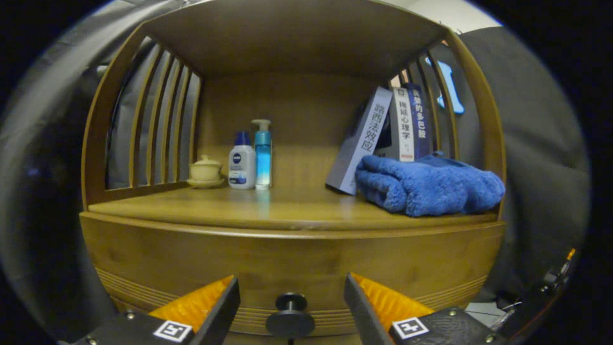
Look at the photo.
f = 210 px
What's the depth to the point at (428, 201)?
It's about 16.9 cm away.
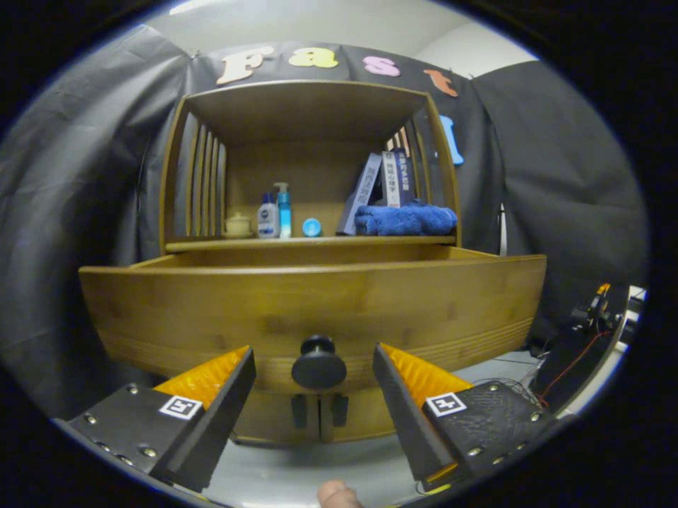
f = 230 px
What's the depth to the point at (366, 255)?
It's about 39.7 cm away.
